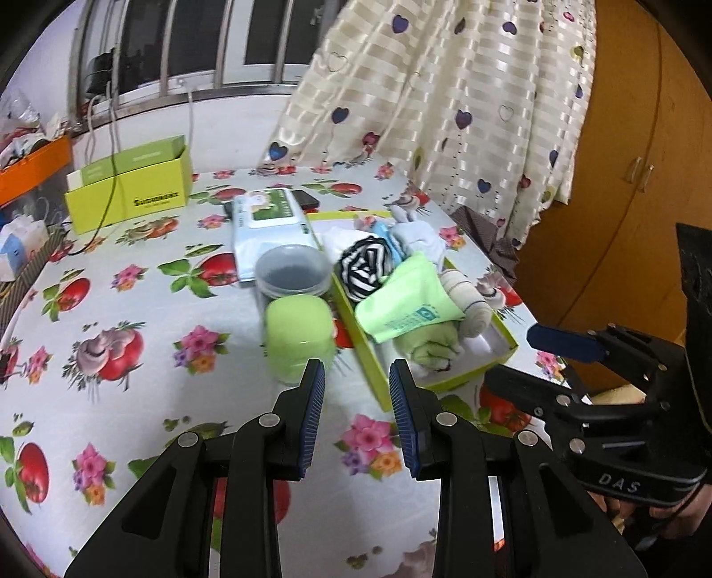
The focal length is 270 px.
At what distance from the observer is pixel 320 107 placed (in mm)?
507

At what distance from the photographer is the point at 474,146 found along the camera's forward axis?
2.270 feet

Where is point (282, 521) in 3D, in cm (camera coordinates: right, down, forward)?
(-4.8, 15.0, 13.4)

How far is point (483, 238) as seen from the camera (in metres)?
0.69

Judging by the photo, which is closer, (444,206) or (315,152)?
(315,152)

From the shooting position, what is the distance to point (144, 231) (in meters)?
0.35

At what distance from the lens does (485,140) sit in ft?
2.18

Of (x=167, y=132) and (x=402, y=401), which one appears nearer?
(x=402, y=401)

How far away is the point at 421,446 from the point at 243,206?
319 millimetres

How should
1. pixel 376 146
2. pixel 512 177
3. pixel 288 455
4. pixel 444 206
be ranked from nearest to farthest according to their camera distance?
1. pixel 288 455
2. pixel 376 146
3. pixel 512 177
4. pixel 444 206

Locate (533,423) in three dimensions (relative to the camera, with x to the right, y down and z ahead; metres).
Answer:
(0.179, 0.124, 0.208)

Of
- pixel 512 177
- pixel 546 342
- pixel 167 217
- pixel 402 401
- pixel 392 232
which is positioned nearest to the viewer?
pixel 402 401

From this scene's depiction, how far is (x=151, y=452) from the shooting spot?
0.468 feet

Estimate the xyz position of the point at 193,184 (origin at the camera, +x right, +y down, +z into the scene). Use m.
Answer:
(-0.365, -0.260, 0.507)

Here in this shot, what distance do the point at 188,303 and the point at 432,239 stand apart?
0.28m

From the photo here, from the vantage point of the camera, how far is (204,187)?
0.50 m

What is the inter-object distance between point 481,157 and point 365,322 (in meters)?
0.77

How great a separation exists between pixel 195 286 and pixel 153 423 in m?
0.17

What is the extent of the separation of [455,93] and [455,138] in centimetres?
19.9

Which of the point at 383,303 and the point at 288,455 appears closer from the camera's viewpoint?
the point at 288,455

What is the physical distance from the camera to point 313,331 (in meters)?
0.19

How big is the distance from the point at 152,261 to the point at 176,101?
0.43m

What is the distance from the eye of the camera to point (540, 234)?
843 millimetres
